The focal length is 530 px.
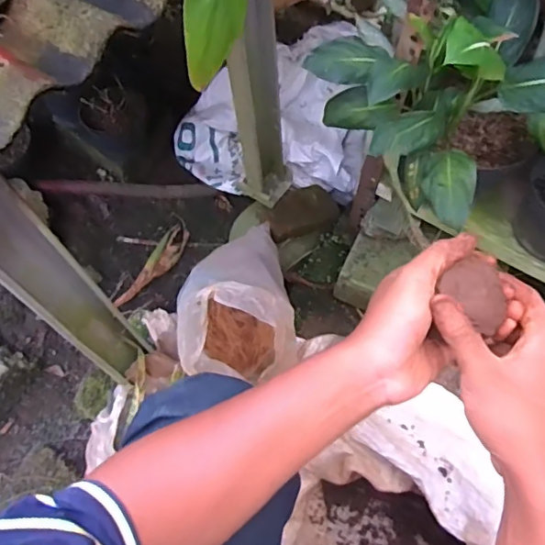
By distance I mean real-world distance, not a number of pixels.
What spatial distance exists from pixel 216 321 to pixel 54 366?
0.37 metres

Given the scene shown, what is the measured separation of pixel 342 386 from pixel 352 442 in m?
0.39

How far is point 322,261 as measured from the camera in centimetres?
105.6

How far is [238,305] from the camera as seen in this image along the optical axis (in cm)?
70.3

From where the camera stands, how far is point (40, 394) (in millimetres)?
967

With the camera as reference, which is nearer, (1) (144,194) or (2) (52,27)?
(2) (52,27)

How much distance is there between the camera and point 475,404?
357mm

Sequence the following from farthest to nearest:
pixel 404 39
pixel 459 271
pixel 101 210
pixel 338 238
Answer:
pixel 101 210 > pixel 338 238 > pixel 404 39 > pixel 459 271

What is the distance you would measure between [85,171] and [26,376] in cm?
73.7

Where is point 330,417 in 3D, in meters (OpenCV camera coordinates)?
(0.042, 0.104, 0.380)

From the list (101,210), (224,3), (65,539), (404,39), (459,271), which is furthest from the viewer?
(101,210)

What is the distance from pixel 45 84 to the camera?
1.183ft

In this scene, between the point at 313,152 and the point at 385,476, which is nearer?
the point at 385,476

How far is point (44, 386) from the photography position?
974 mm

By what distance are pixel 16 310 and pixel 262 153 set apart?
57.3cm

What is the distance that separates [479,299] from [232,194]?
2.839 feet

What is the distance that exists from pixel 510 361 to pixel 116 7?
15.92 inches

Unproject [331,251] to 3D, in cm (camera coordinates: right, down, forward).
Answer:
(11.9, -4.1, 106.1)

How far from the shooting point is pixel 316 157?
42.54 inches

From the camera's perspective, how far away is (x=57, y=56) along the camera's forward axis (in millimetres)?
400

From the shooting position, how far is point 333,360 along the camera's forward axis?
1.235 ft

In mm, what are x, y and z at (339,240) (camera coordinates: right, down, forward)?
(136, -64, 1069)
